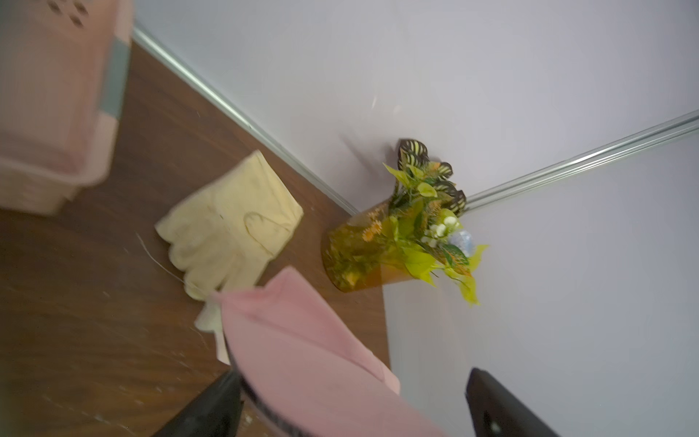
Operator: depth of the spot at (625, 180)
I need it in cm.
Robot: 50.8
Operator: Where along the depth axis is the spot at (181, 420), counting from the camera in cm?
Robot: 6.7
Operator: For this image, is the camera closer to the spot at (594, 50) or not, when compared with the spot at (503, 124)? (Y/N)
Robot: Y
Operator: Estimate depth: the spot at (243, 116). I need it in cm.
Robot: 43.6
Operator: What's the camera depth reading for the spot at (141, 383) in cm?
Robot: 23.0
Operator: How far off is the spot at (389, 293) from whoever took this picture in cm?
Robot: 71.0
